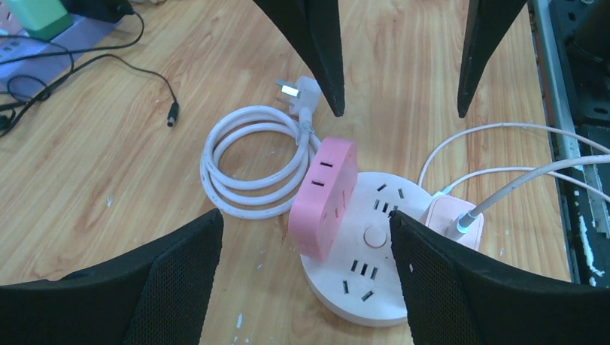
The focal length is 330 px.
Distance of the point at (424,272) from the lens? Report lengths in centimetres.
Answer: 10.1 centimeters
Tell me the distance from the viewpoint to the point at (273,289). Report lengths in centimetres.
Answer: 22.5 centimeters
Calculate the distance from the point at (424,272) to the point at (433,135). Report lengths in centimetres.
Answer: 21.4 centimeters
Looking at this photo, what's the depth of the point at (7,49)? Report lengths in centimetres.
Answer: 33.8 centimeters
